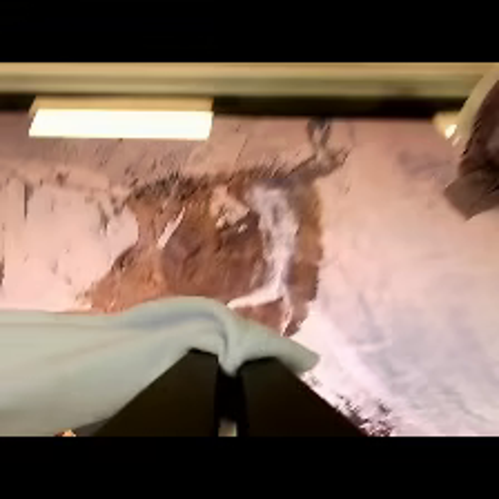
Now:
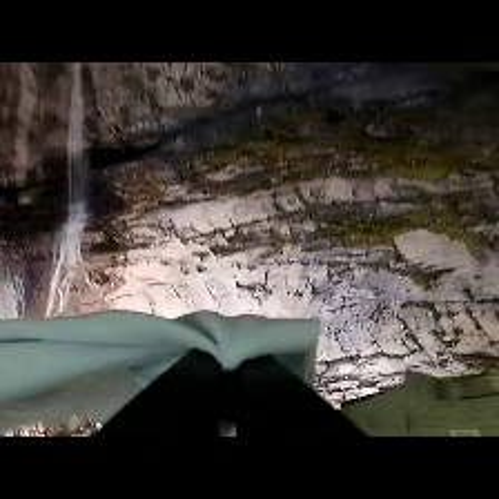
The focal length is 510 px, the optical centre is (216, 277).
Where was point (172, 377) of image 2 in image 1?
on the gripper
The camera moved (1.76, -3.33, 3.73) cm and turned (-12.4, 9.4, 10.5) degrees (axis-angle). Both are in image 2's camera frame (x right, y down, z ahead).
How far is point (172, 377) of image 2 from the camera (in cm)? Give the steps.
In image 1: it moves with the camera, so can't triangulate
Depth ≈ 12.5 cm
